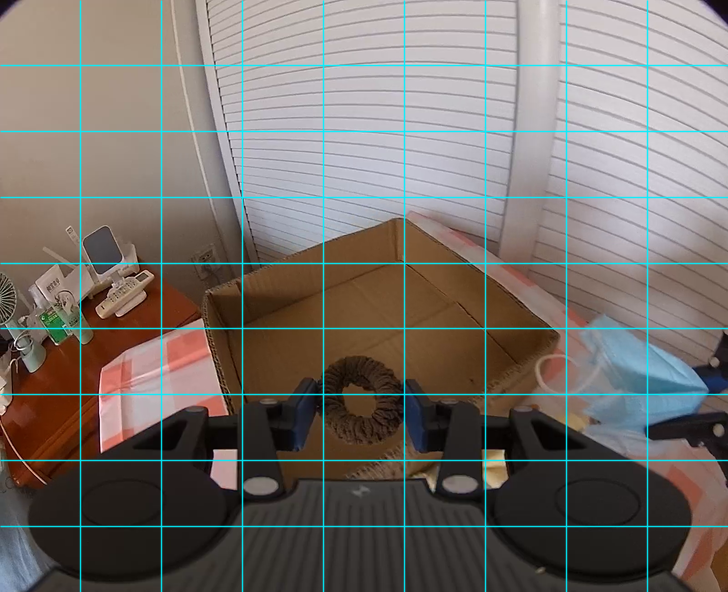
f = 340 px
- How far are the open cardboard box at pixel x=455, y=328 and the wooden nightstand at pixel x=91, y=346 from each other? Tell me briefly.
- Somewhere around 58.1 cm.
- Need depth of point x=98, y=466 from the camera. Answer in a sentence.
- It's 5.0 cm away.
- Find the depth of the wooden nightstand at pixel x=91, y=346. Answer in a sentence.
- The depth is 45.4 cm.
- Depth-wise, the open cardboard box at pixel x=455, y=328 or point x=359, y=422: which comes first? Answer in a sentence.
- The nearer one is point x=359, y=422.
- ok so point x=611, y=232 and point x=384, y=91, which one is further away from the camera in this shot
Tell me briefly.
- Point x=384, y=91, by depth.
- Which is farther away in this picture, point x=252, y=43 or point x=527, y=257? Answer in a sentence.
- My answer is point x=252, y=43.
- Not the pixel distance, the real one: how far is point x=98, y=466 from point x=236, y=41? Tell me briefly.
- Best guess: 81.2 cm.
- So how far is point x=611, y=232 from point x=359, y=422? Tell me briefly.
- Around 39.7 cm, point to point.
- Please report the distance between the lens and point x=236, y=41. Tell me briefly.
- Roughly 54.1 cm from the viewpoint.
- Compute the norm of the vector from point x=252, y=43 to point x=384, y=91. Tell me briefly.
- Approximately 34.1 cm.
